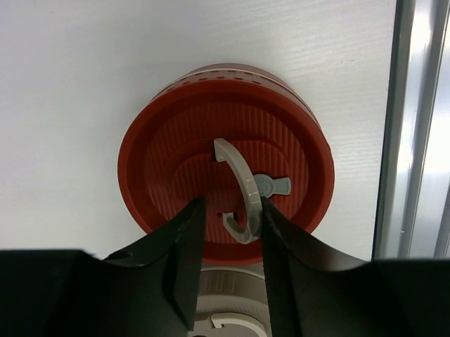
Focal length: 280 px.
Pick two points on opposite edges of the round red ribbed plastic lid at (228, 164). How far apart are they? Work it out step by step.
Actual span ≈ 10.5 cm
Edge pixels: (135, 219), (313, 115)
Span in pixels = √((313 − 135)² + (219 − 115)²) = 206 px
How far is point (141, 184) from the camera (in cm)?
14.8
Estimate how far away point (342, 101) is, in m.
0.18
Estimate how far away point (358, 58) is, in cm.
16.5
